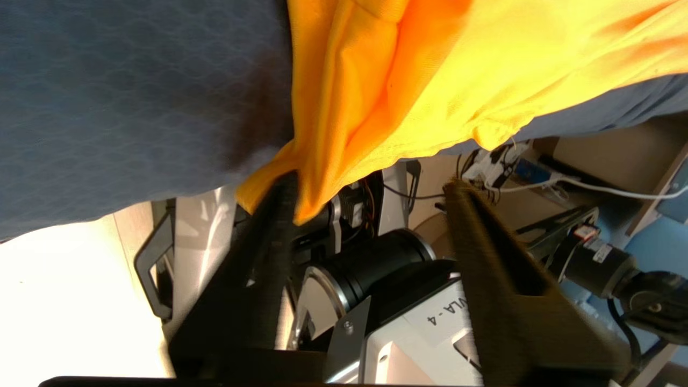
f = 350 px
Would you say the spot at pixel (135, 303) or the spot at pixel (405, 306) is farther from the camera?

The spot at pixel (135, 303).

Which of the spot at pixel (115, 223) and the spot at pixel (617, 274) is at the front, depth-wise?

The spot at pixel (617, 274).

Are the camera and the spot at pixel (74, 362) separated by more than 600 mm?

Yes.

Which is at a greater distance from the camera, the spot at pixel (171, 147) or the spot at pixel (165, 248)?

The spot at pixel (165, 248).

